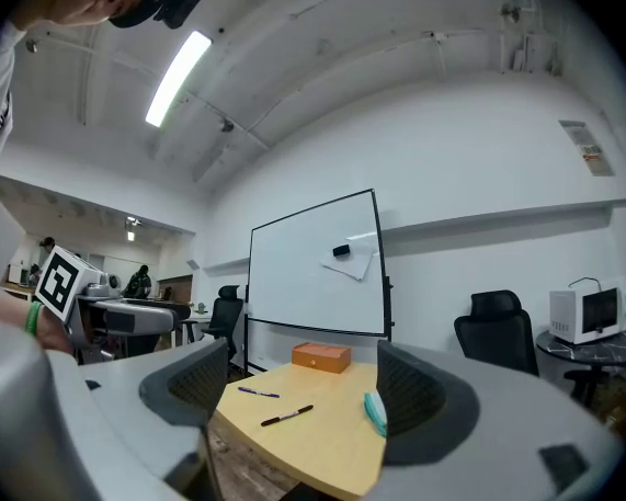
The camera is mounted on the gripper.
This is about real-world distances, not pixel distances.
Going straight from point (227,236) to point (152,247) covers 4.40 metres.
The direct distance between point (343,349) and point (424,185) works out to 1.12 metres.
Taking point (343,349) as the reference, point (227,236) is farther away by 1.45 metres.
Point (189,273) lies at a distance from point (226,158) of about 2.33 metres.
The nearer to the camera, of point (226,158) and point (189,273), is point (226,158).
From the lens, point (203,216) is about 2.65 metres away.
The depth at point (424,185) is 0.98 metres.
